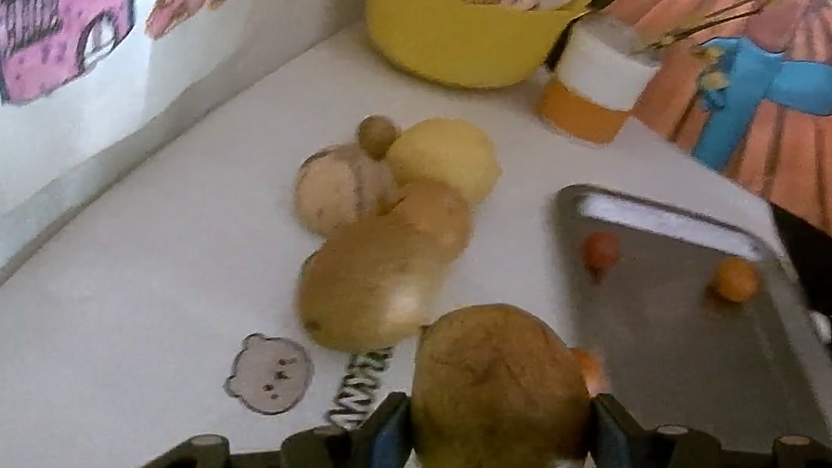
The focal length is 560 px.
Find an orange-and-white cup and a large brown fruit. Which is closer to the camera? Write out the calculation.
Orange-and-white cup: at (594, 89), depth ≈ 44.9 cm
Large brown fruit: at (497, 386), depth ≈ 13.0 cm
Compare the depths: 13.0 < 44.9
Closer: large brown fruit
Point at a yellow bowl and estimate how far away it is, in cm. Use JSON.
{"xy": [443, 38], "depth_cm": 40.4}
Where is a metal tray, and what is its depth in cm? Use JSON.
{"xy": [749, 375], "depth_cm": 32.8}
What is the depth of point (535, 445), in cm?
12.5
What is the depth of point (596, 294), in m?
0.330
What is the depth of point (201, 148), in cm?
28.8
